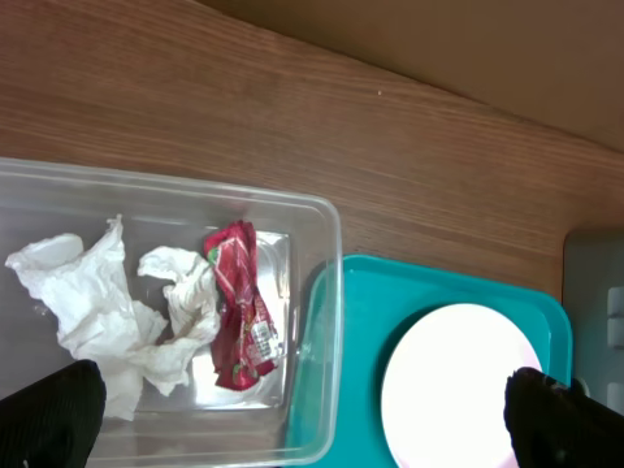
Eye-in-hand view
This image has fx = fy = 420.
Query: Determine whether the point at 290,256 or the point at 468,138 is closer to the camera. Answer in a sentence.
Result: In the depth comparison of the point at 290,256 and the point at 468,138, the closer one is the point at 290,256.
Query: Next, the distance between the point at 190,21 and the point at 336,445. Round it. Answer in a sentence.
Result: Measured in 3D, the distance from the point at 190,21 to the point at 336,445 is 17 in.
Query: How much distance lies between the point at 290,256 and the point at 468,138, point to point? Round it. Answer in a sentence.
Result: A straight line from the point at 290,256 to the point at 468,138 would be 10 in long.
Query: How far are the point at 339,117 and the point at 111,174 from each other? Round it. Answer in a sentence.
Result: The Euclidean distance from the point at 339,117 to the point at 111,174 measures 10 in.
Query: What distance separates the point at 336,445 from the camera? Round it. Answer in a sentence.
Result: From the look of it, the point at 336,445 is 15 in from the camera.
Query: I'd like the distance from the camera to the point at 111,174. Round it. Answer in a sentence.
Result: In this image, the depth of the point at 111,174 is roughly 11 in.
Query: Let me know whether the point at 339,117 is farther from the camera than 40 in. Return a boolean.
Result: False
